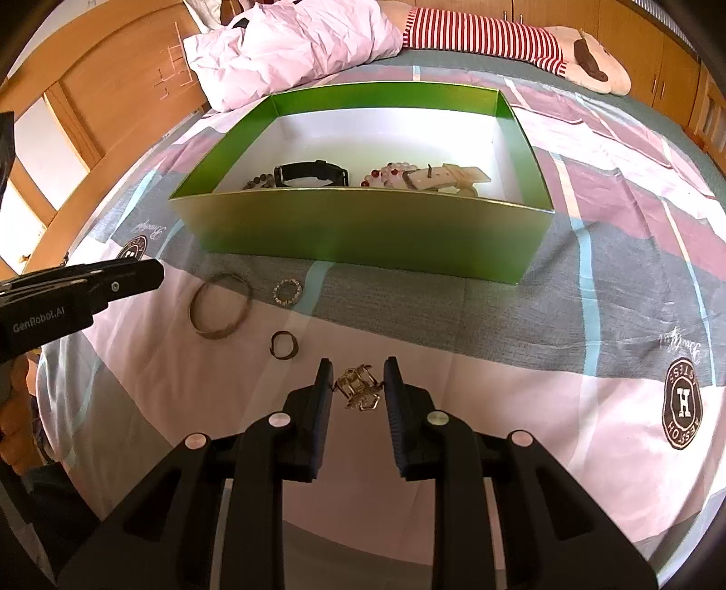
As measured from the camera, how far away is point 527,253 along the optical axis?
144 mm

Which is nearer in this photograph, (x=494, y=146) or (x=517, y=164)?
(x=517, y=164)

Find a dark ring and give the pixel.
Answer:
[284,344]

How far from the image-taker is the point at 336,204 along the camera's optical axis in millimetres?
152

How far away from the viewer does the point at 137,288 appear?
4.62 inches

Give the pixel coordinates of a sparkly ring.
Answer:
[286, 292]

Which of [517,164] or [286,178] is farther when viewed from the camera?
[286,178]

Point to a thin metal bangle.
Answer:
[220,311]

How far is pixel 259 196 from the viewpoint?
0.517 ft

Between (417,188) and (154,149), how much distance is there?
0.62 meters

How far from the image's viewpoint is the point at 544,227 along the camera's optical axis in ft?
0.41

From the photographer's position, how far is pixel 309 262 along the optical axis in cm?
20.8

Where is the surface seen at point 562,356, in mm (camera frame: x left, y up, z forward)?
(-132, -39, 142)

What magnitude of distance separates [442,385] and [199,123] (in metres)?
0.72

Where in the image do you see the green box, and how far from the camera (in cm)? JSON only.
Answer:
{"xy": [363, 226], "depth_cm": 16.3}

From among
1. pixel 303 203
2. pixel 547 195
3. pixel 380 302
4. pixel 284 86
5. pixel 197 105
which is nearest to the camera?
pixel 547 195

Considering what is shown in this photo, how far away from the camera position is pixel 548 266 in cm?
17.5

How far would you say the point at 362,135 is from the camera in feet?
0.97

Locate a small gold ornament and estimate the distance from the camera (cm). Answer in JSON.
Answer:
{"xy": [358, 392], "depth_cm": 12.5}

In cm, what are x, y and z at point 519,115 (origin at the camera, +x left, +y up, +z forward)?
(-24.4, 27.3, 30.6)

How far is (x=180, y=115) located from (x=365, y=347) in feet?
2.30

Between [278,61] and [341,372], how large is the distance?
619 millimetres

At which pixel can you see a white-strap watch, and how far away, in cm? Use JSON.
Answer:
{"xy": [447, 177], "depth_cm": 15.7}
